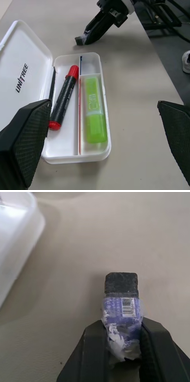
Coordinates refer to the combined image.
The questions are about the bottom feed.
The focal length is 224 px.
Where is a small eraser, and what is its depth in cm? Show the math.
Location: (121, 307)
Opposite edges: (102, 317), (142, 317)
Size in the image = 142 - 102 = 40 px
Physical size: about 1.6 cm
Distance from the camera = focal length * physical size / size in the image = 224 * 1.6 / 40 = 9.0 cm
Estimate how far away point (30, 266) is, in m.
0.126
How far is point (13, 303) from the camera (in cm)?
11.5
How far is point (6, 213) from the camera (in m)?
0.143
